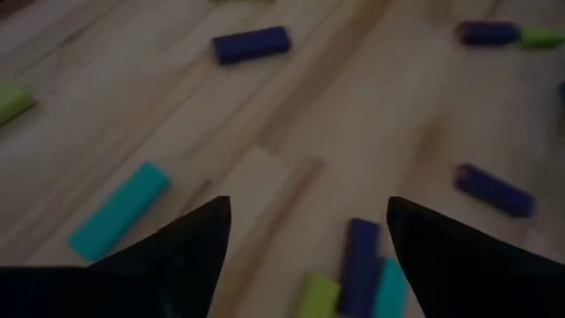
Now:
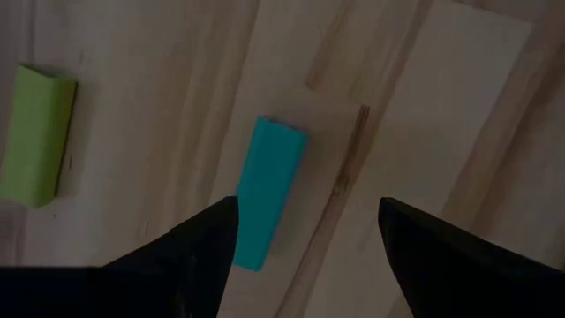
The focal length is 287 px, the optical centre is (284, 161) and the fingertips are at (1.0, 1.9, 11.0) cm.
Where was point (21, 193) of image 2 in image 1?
out of view
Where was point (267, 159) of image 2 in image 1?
[138, 184]
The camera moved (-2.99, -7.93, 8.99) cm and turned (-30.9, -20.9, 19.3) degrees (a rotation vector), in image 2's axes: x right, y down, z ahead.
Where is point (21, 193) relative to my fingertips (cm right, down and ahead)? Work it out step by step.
In image 1: out of view, so can't triangulate
Estimated depth ≈ 15.8 cm
Right of the camera ≈ -14.7 cm
Down from the camera ≈ 1.8 cm
From the fingertips = (right, down, depth) − fingertips = (-14.7, 1.8, 15.8) − (1.0, 1.9, 11.0) = (-15.7, -0.1, 4.8) cm
Would the fingertips close on that exact spot? no
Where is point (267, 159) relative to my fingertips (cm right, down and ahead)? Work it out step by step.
In image 1: (138, 184)
Lens distortion: small
Without the rotation = (138, 184) rotated by (30.9, 20.9, -19.3) degrees = (237, 57)
Disparity in y = 57 − 159 = -102 px
Pixels from centre = 57 − 161 = -104 px
Depth = (focal length × move down − pixels from centre × move ahead) ÷ disparity = (287 × (-7.93) − (-104) × 8.99) ÷ (-102) = (-2275.91 − (-934.96)) ÷ (-102) = -1340.95 ÷ (-102) = 13.1 cm
Right of the camera = (x − centre x) × depth ÷ focal length = (267 − 284) × 13.1 ÷ 287 = -0.8 cm
Down from the camera = (y − centre y) × depth ÷ focal length = (159 − 161) × 13.1 ÷ 287 = -0.1 cm
From the fingertips = (right, down, depth) − fingertips = (-0.8, -0.1, 13.1) − (1.0, 1.9, 11.0) = (-1.8, -2.0, 2.1) cm
Would the fingertips close on that exact spot? no
